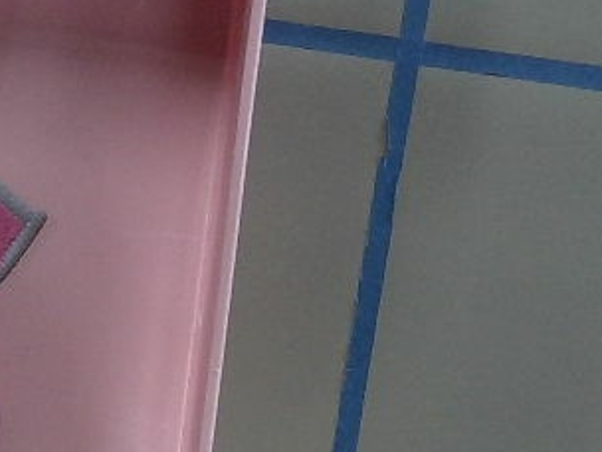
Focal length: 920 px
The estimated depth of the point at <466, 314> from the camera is 16 inches.
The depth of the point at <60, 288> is 15 inches.
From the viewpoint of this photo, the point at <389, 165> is 16 inches away.
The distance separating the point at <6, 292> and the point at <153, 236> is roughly 3 inches.
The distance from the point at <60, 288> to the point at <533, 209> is 8 inches.
